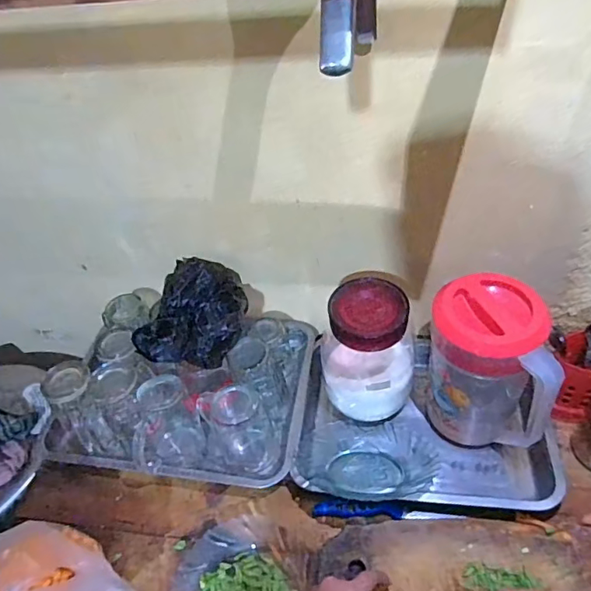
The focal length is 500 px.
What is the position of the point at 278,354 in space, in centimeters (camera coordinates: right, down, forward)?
(-2.8, 9.2, 78.1)

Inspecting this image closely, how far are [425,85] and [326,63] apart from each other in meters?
0.235

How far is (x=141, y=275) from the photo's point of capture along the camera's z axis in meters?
0.848

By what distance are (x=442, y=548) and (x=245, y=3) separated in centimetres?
65.2

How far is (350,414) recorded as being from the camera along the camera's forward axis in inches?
28.35

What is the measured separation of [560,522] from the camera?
62.3cm

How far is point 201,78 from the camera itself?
577 millimetres

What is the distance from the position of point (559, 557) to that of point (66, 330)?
931 millimetres

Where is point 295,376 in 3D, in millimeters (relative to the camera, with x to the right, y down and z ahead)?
(1, 131, 798)

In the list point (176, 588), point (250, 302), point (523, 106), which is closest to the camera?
point (523, 106)

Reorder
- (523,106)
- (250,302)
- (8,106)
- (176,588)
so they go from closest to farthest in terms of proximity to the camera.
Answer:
(523,106) → (176,588) → (8,106) → (250,302)

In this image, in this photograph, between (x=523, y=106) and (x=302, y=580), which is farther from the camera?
(x=302, y=580)

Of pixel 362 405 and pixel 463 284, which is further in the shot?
pixel 362 405

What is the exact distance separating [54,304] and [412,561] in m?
0.801

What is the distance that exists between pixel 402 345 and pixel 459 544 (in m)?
0.266

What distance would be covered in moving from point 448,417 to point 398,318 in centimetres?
15.4

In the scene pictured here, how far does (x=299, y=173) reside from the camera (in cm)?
65.8

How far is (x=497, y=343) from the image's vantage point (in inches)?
21.42

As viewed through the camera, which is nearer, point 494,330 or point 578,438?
point 494,330

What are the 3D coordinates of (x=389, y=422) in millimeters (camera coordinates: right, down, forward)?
(141, 190, 740)

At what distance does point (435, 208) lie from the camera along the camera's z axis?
650 millimetres

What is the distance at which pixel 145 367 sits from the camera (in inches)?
29.17

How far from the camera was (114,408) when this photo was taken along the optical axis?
0.704 metres
